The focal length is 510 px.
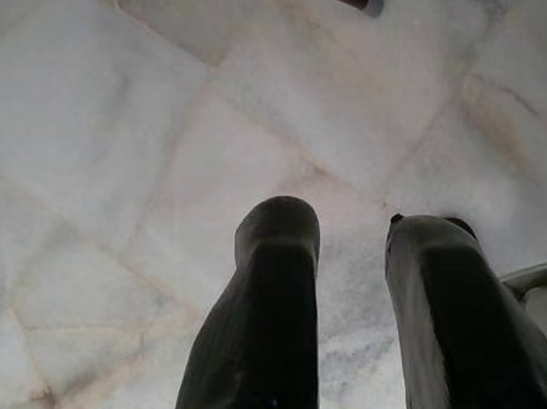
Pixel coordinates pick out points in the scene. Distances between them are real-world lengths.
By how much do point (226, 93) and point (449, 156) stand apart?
0.294m

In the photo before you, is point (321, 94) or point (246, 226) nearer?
point (246, 226)

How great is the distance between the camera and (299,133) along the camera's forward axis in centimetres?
63.8

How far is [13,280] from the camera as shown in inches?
28.21

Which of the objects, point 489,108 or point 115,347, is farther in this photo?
point 115,347

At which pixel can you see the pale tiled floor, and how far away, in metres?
(153,124), 0.673 metres

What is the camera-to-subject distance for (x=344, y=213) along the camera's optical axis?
0.631 m

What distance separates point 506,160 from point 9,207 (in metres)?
0.658

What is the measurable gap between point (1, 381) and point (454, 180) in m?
0.657

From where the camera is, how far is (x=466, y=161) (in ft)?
1.989

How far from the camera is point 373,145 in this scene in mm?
623

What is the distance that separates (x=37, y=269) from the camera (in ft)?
2.328

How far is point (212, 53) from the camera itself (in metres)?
0.654

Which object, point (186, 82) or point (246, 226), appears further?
point (186, 82)

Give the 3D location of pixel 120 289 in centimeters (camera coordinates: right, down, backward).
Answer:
(-20.0, 11.1, -68.8)

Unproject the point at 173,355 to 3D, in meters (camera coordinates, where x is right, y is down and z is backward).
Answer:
(-0.129, 0.195, -0.678)

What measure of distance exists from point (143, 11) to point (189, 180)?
23.4 centimetres

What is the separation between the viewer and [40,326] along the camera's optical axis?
0.711 m
